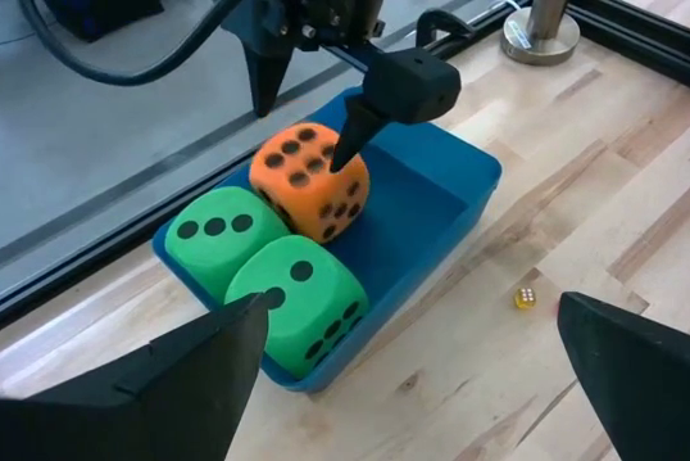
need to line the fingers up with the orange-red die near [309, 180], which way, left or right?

Left.

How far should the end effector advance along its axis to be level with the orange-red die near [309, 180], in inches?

9.4 in in the pointing direction.

